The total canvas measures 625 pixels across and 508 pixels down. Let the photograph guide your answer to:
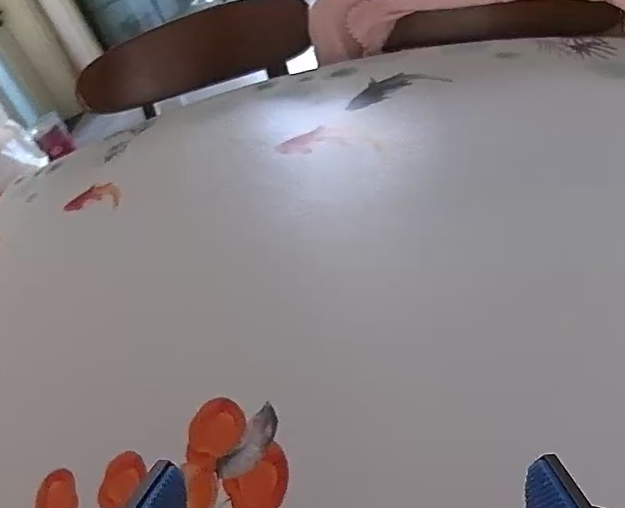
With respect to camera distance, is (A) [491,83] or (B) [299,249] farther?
(A) [491,83]

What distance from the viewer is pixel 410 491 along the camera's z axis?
269 mm

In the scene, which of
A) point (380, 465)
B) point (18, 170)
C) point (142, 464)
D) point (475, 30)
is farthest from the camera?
point (18, 170)

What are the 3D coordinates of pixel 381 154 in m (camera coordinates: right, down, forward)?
(0.068, -0.101, 0.489)

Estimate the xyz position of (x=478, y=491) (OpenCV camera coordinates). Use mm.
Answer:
(98, 139, 256)

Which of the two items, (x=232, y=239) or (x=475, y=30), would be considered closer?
(x=232, y=239)

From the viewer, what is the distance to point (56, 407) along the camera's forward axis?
0.401 m

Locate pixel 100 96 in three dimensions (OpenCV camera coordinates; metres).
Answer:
(-0.395, -0.305, 0.828)

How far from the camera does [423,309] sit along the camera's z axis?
354mm

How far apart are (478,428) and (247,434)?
0.159m

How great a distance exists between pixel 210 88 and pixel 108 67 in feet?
0.637

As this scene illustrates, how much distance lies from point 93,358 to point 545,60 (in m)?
0.616

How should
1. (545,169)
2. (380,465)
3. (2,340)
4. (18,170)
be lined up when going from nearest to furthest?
1. (380,465)
2. (545,169)
3. (2,340)
4. (18,170)

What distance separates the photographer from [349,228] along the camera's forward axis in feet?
1.411

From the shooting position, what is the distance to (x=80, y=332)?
45.4 centimetres

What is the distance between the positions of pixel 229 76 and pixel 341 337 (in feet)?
1.960

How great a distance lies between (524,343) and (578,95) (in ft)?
1.103

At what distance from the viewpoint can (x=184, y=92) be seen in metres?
0.820

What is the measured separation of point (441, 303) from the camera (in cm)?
35.3

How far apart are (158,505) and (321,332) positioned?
0.916 feet

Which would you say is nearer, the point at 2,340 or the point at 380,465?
the point at 380,465

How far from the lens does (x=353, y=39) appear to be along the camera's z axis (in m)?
0.701

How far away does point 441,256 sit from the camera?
1.252ft
